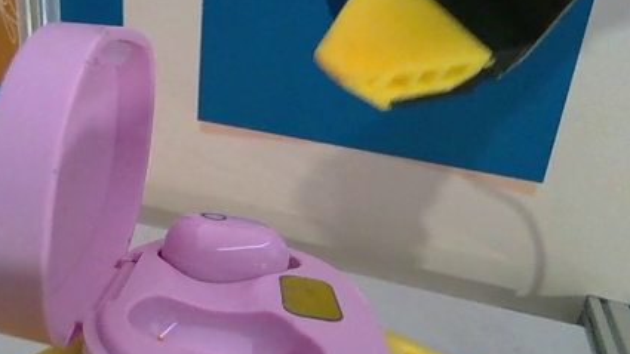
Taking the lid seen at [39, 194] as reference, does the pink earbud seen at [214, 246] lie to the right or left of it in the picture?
right
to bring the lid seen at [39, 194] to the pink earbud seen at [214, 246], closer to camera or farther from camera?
farther
